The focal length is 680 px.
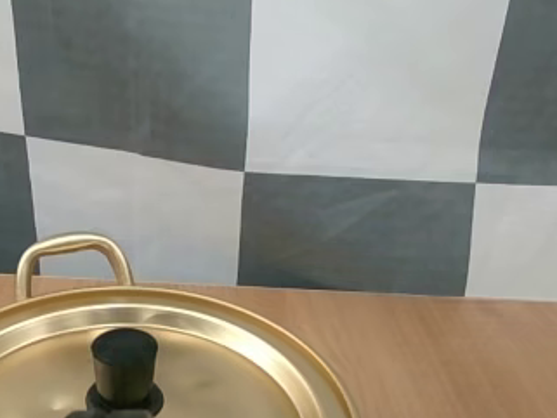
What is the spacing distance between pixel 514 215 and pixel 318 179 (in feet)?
0.449

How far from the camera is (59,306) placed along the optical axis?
29.2cm

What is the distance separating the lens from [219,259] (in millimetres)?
477

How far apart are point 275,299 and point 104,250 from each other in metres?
0.164

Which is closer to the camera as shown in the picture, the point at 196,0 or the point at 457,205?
the point at 196,0

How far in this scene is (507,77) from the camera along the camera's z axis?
462mm

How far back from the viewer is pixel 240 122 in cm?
45.0

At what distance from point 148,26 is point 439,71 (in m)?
0.188

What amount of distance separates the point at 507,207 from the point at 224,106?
0.203 metres

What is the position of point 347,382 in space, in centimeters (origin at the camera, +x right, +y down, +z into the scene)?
(3.8, 9.7, 37.8)

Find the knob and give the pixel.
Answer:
[122, 359]

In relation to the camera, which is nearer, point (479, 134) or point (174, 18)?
point (174, 18)

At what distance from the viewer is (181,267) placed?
1.587ft

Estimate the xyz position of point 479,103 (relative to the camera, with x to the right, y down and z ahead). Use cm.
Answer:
(12.8, -6.7, 46.5)

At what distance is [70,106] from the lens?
451 mm

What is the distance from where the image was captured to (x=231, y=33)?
1.437 feet

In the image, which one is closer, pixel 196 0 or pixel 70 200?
pixel 196 0

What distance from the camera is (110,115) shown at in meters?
0.450
